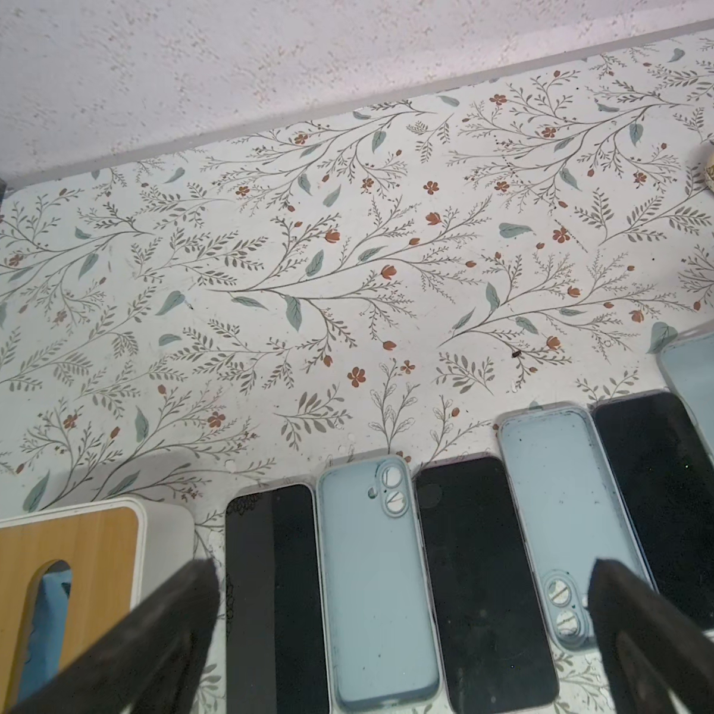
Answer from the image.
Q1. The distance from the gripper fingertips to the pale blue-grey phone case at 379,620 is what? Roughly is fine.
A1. 22 cm

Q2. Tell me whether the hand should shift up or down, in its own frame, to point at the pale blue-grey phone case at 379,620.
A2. down

